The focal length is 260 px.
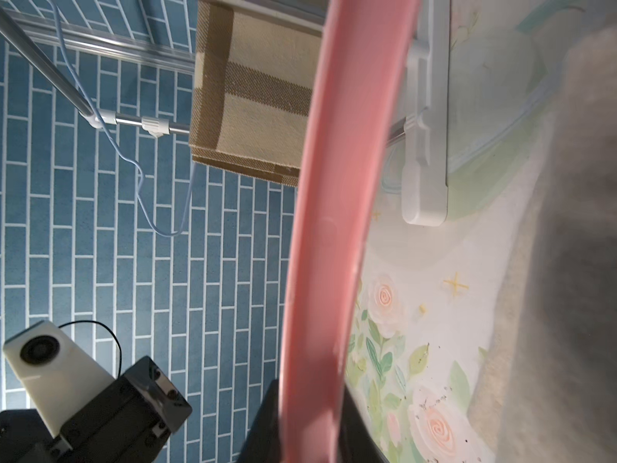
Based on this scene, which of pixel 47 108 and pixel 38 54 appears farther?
pixel 47 108

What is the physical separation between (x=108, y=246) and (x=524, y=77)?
77.4 centimetres

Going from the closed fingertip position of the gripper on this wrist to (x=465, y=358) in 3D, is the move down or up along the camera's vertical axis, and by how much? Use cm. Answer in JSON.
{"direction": "down", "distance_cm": 7.8}

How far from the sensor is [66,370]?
19.2 cm

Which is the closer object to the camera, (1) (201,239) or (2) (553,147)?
(2) (553,147)

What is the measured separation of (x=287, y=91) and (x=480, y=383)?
355 mm

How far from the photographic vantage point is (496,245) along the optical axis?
0.884 ft

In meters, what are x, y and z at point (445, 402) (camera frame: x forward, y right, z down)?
(0.310, 0.164, 0.190)

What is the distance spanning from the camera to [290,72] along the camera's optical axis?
0.288 meters

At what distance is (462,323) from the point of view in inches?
11.71

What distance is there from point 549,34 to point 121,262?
2.591ft

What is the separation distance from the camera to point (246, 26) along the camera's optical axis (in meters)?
0.271

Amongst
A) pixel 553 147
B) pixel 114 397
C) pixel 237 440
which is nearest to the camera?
pixel 114 397

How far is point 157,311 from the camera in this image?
2.100ft

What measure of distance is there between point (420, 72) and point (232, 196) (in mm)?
525

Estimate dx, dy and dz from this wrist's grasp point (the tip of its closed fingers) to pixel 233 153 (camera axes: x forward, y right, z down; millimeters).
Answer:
(188, -80, -131)

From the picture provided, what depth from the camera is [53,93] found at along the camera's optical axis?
555mm

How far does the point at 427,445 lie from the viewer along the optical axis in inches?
13.12

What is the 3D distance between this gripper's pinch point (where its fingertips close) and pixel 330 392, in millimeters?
44

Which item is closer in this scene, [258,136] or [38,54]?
[258,136]

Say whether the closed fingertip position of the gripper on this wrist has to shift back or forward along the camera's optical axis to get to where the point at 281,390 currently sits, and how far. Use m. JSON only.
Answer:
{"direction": "back", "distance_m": 0.038}

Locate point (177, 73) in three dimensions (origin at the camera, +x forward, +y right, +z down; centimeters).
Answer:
(65.2, -33.1, -36.9)

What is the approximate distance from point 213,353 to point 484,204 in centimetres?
69.6

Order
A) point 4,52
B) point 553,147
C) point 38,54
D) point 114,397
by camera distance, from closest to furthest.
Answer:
point 114,397, point 553,147, point 38,54, point 4,52

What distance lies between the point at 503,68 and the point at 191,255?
0.677 metres

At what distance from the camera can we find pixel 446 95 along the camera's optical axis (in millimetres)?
326

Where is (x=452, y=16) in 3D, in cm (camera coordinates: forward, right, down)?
(33.1, 17.4, -24.4)
